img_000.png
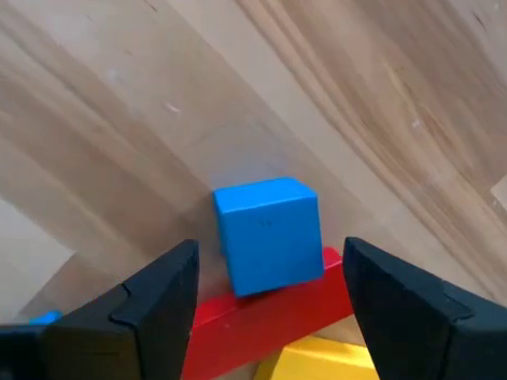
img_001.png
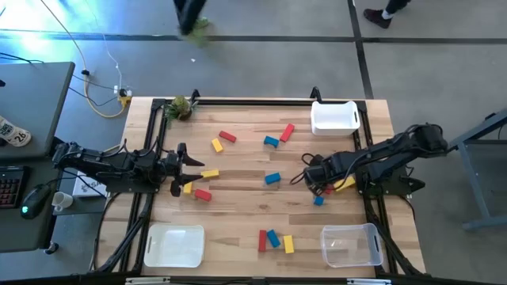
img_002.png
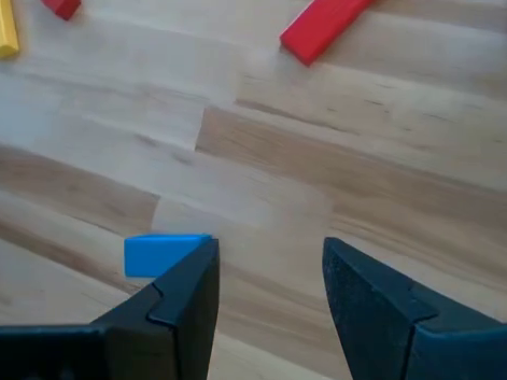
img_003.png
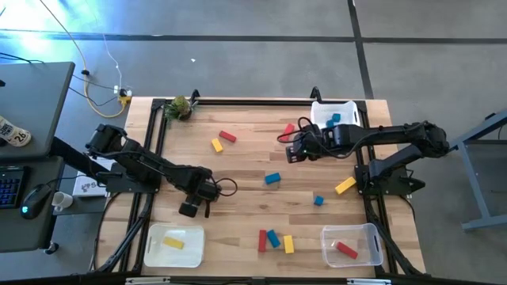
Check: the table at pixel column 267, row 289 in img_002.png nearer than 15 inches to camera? Yes.
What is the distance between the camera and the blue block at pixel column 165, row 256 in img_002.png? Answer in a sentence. The estimated depth of the blue block at pixel column 165, row 256 in img_002.png from the camera is 10.0 inches.
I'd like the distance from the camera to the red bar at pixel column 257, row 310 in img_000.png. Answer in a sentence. In camera coordinates, the red bar at pixel column 257, row 310 in img_000.png has a depth of 5.1 inches.
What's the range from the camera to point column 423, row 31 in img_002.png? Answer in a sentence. Measured from the camera, point column 423, row 31 in img_002.png is 10.0 inches away.
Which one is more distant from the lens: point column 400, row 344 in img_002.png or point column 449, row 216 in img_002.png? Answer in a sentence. Between point column 400, row 344 in img_002.png and point column 449, row 216 in img_002.png, the greater distance from the camera belongs to point column 449, row 216 in img_002.png.
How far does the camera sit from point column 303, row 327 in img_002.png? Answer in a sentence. Along the camera's viewing axis, point column 303, row 327 in img_002.png is 10.3 inches out.
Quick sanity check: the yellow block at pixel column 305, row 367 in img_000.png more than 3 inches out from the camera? Yes.
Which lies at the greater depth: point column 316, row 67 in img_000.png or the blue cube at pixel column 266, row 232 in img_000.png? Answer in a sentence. When point column 316, row 67 in img_000.png and the blue cube at pixel column 266, row 232 in img_000.png are compared by camera distance, the farther is point column 316, row 67 in img_000.png.
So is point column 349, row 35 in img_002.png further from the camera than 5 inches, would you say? Yes.
